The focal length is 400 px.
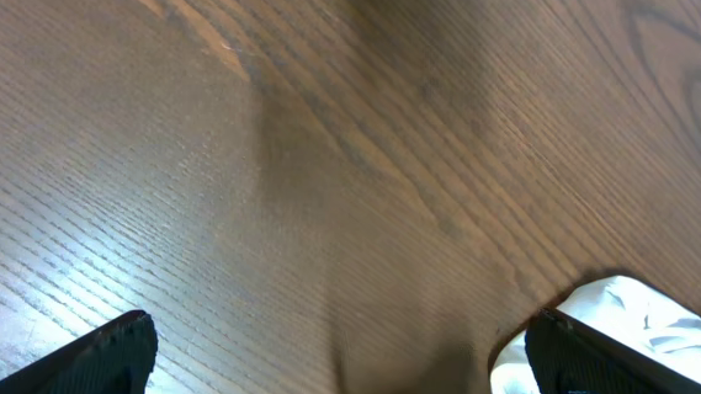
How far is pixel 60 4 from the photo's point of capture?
211 millimetres

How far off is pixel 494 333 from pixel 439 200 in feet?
0.379

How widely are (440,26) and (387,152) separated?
9.8 centimetres

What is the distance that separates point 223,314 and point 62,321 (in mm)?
88

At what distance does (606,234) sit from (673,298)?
104 millimetres

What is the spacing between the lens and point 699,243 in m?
0.375

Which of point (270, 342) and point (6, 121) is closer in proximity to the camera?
point (6, 121)

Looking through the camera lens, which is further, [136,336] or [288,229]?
[288,229]

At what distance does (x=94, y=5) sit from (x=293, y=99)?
0.398ft

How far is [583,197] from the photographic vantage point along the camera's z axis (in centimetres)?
33.0

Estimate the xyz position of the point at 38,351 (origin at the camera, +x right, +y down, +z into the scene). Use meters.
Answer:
(-0.175, 0.087, 0.220)

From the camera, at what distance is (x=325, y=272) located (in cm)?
26.7

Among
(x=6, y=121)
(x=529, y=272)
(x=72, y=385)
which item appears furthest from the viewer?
(x=529, y=272)

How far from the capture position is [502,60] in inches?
11.72

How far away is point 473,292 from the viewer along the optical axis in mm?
303

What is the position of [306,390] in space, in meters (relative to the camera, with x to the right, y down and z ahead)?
(-0.030, 0.130, 0.269)

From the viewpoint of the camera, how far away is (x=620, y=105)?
336mm

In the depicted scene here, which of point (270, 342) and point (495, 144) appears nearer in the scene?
point (270, 342)

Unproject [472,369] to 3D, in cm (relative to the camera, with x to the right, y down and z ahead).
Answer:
(9.3, 13.2, 30.8)

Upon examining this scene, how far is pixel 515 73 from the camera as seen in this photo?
302mm

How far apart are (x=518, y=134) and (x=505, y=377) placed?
0.590 feet

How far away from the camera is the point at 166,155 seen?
23.3cm

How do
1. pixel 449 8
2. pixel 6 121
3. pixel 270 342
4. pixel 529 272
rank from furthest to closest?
pixel 529 272
pixel 449 8
pixel 270 342
pixel 6 121
